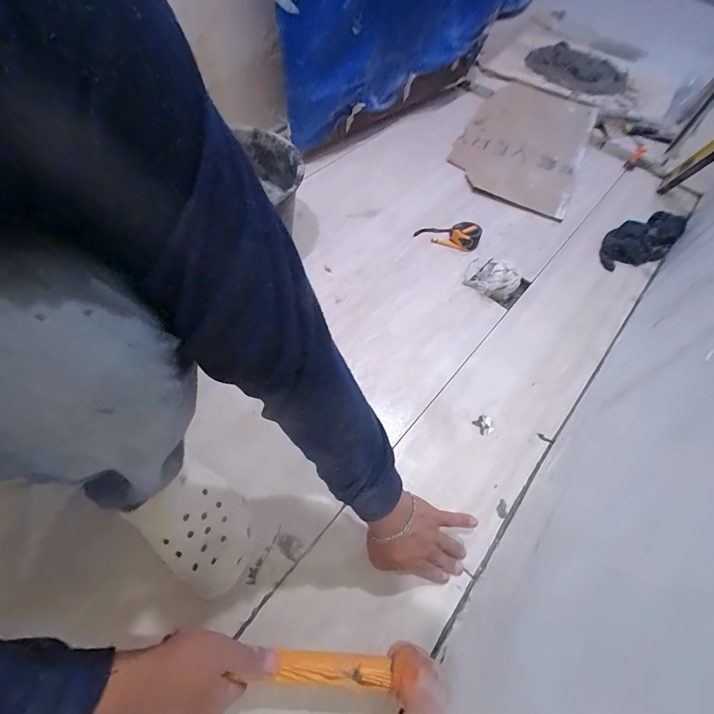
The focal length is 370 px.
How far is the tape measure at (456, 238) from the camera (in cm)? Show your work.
Edges: (417, 230), (477, 246)
True size ≈ 14.5 cm
Size in pixels = √((477 − 417)² + (246 − 230)²) = 62 px
Distance = focal length × true size ÷ size in pixels = 370 × 14.5 ÷ 62 = 86.5 cm
